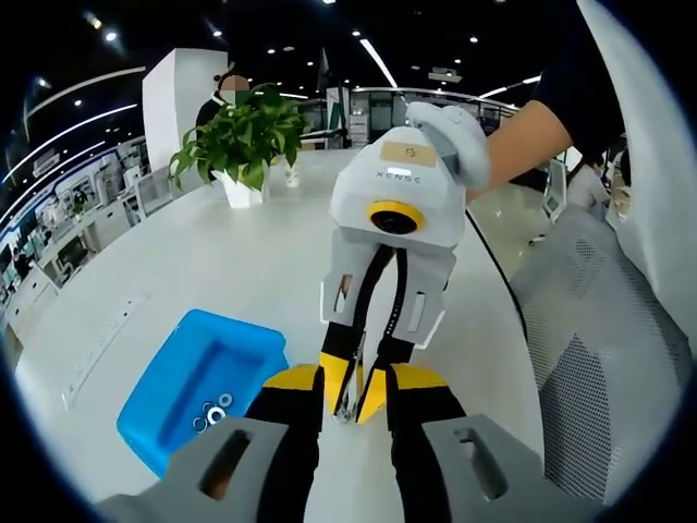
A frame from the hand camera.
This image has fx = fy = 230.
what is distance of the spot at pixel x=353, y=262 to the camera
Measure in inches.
6.1 inches
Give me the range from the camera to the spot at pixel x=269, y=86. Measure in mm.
441 millimeters
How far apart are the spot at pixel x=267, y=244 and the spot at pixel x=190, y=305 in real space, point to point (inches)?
7.3 inches
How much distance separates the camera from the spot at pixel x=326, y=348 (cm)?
14.3 centimeters
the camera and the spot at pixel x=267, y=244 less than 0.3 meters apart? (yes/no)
No
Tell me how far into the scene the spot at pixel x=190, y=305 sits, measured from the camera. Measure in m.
0.273 meters
